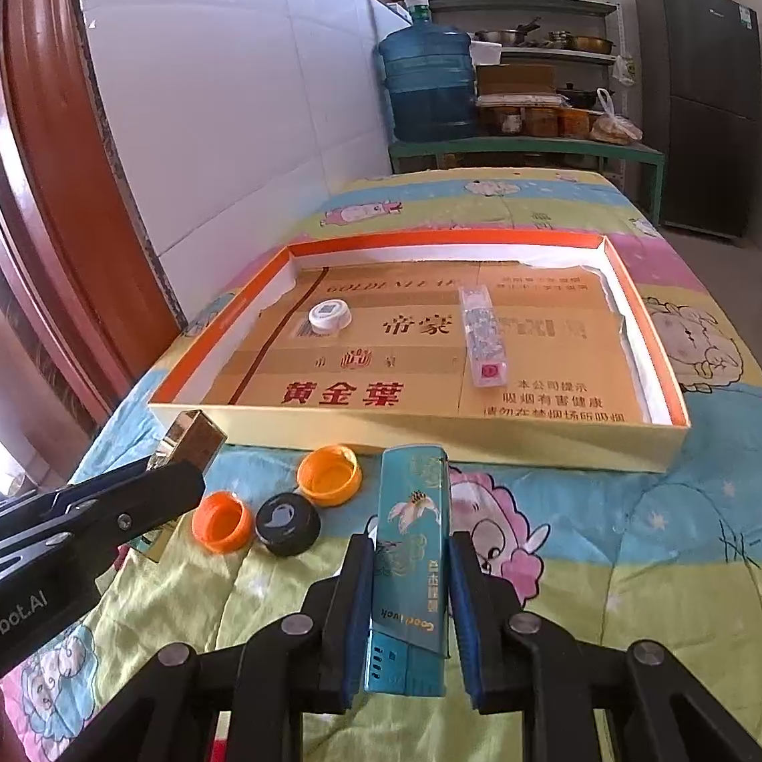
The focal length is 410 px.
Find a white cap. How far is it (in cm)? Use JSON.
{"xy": [329, 317], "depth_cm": 27.7}
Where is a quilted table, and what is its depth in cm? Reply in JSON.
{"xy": [651, 561], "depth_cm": 14.8}
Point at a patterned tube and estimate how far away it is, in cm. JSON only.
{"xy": [481, 337], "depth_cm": 22.8}
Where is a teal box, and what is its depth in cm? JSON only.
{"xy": [409, 541], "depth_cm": 11.8}
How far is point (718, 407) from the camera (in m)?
0.197
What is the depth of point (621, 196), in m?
0.494
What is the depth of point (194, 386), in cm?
25.6
